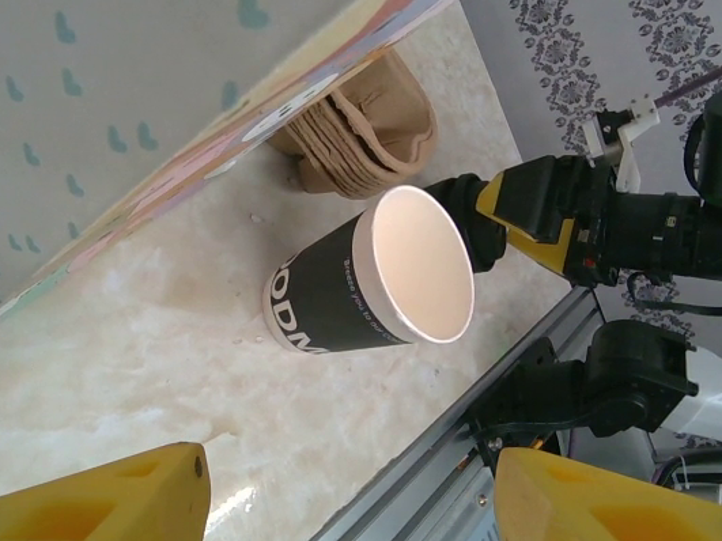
Seen from the camera, of the cup at (332, 305) and the spot at (399, 101) the further one is the spot at (399, 101).
From where the picture was taken, the spot at (617, 124) is about 41.5 cm away.
From the viewpoint of this photo, the spot at (654, 18) is 66.3 cm away.
Looking through the camera, the spot at (118, 178) is about 7.1 cm away.
